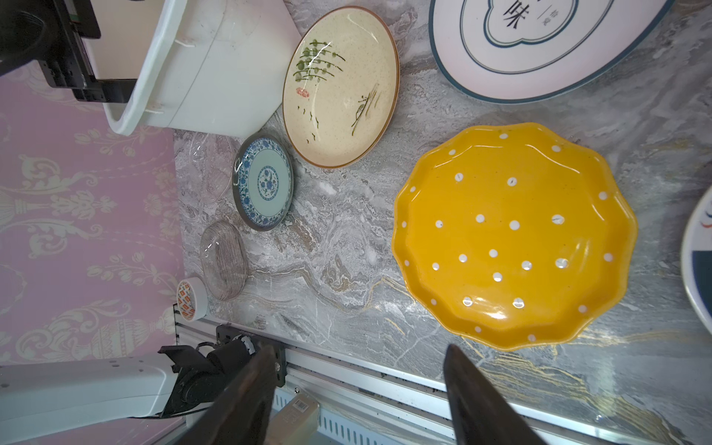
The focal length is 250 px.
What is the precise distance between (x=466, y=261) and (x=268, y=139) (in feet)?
1.104

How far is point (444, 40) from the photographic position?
0.838 feet

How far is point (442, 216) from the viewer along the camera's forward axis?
27.1cm

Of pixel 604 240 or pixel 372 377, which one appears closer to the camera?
pixel 604 240

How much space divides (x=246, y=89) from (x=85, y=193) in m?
0.472

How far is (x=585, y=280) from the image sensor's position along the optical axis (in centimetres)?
21.1

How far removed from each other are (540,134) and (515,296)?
0.455 ft

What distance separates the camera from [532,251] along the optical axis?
23.0 centimetres

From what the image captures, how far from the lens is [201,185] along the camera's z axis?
0.545 meters

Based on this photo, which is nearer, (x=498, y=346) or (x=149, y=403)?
(x=498, y=346)

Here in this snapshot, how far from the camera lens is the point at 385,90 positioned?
0.960 ft

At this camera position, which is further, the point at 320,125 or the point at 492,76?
the point at 320,125

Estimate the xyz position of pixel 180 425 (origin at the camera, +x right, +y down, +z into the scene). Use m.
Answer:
(-0.464, 0.508, 0.649)

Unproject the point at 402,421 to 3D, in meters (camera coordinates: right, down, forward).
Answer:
(0.057, 0.245, 0.320)

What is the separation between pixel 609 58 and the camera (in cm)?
19.2

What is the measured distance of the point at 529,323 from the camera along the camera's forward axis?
9.12 inches

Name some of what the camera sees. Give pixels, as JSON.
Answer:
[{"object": "clear glass plate", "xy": [223, 260]}]

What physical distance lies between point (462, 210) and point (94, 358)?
0.771 metres
